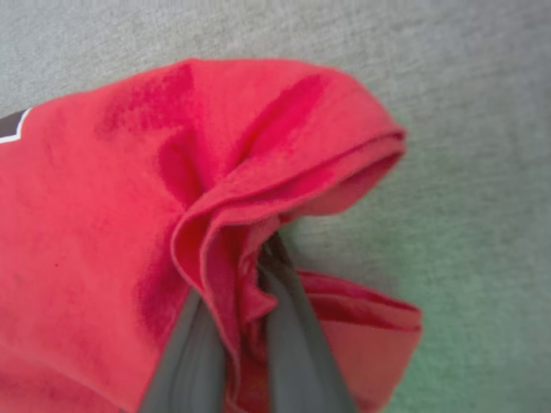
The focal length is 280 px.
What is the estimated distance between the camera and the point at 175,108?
0.091 meters

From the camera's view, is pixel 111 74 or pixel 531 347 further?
pixel 111 74

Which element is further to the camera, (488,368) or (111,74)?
(111,74)

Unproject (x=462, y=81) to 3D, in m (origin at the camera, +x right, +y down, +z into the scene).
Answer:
(0.051, -0.034, 0.082)

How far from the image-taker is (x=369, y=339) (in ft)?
0.271

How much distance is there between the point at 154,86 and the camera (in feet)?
0.293

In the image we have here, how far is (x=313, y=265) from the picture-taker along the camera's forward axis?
9.2cm

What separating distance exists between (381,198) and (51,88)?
0.145 metres

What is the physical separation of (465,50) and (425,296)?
0.230 feet

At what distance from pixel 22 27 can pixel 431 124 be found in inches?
7.42

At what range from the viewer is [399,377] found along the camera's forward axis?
0.280 ft

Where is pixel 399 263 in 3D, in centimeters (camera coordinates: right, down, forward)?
(3.6, 1.7, 8.7)

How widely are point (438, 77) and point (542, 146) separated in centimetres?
3.2

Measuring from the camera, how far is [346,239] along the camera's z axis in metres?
0.090

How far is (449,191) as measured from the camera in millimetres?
84

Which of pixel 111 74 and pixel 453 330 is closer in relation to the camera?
pixel 453 330

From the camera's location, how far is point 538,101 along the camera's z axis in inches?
3.08

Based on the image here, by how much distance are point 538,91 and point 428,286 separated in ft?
0.195

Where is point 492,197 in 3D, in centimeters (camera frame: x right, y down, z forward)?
(5.9, -0.3, 8.2)

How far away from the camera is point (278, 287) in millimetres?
73
